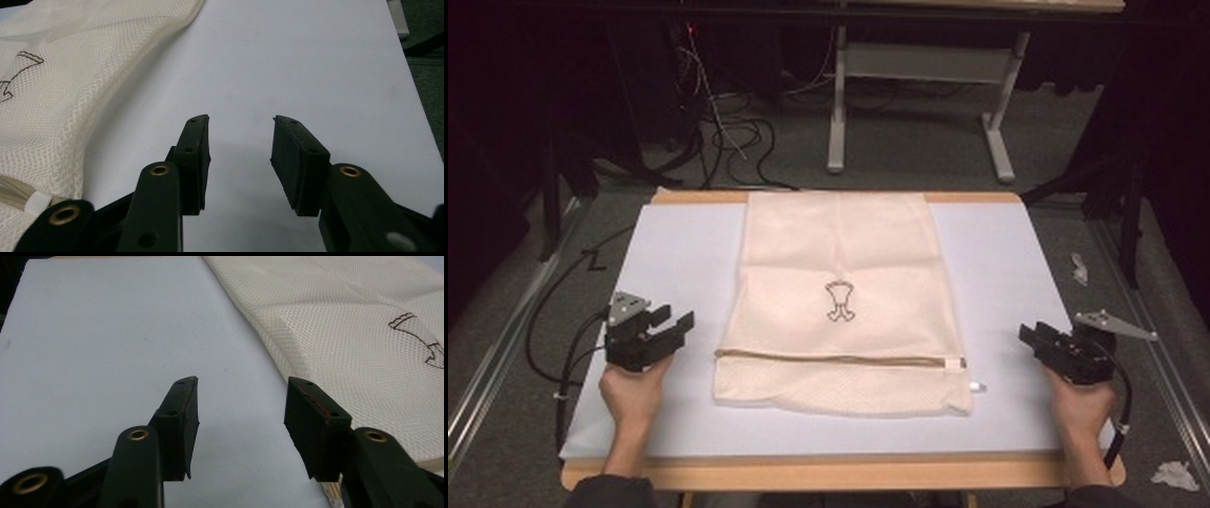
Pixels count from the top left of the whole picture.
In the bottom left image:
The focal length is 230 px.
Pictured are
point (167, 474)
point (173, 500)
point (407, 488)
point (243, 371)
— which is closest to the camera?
point (407, 488)

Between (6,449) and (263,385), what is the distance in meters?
0.18

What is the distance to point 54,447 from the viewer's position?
146 millimetres

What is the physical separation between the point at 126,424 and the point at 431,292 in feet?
1.27

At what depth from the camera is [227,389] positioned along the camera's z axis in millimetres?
190

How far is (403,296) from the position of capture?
1.001ft

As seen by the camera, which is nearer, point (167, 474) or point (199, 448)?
point (167, 474)

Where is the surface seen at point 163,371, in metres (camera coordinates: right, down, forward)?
(-0.049, -0.009, 0.195)

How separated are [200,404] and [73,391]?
0.10 metres

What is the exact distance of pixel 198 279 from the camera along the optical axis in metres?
0.29

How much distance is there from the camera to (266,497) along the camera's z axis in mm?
142

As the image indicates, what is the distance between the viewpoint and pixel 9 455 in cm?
14.0

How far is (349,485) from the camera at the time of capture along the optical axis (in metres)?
0.07

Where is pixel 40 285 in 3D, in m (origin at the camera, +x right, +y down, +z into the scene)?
(-0.198, -0.105, 0.251)

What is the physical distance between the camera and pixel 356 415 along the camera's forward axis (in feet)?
0.59

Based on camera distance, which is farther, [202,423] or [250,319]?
[250,319]

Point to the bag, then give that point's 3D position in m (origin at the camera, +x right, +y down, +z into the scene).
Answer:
(359, 335), at (0.145, -0.049, 0.246)

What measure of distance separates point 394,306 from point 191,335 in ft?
0.79
